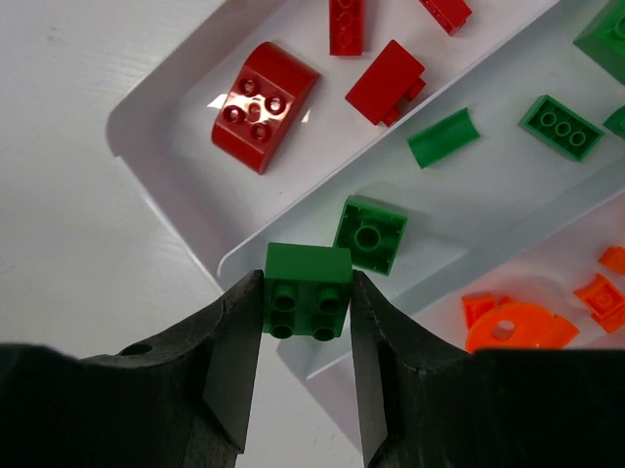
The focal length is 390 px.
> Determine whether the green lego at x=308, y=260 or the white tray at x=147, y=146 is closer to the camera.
the green lego
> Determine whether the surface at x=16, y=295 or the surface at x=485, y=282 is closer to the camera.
the surface at x=485, y=282
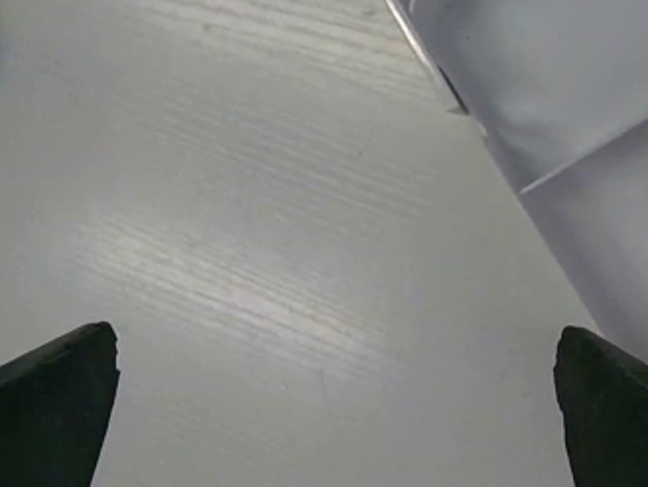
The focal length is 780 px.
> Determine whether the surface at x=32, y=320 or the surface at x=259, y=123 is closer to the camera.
the surface at x=259, y=123
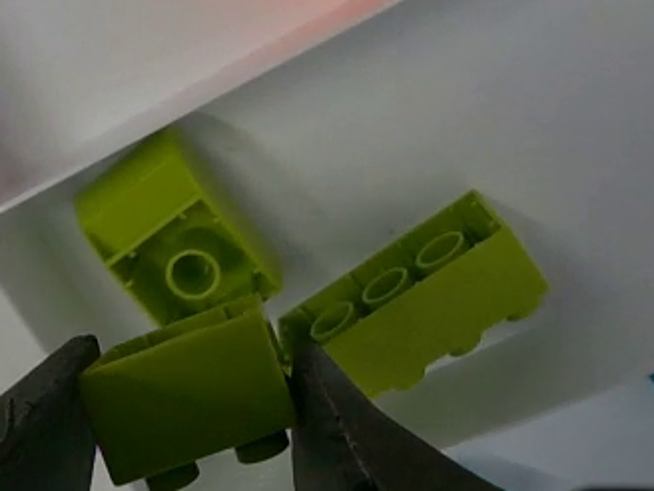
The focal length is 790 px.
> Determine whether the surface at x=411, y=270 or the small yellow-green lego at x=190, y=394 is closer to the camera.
the small yellow-green lego at x=190, y=394
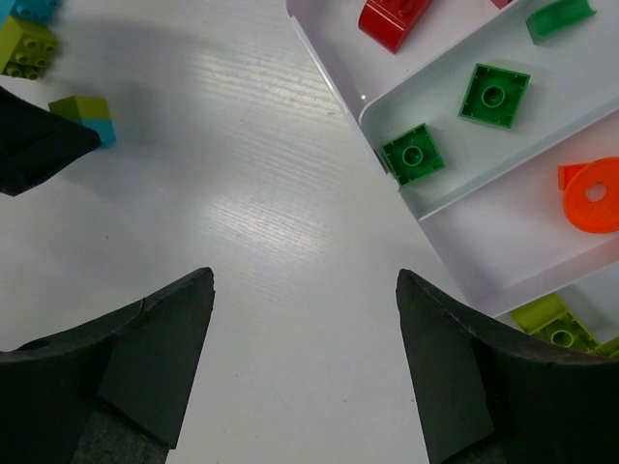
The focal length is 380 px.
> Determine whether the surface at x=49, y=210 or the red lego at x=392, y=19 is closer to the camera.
the red lego at x=392, y=19
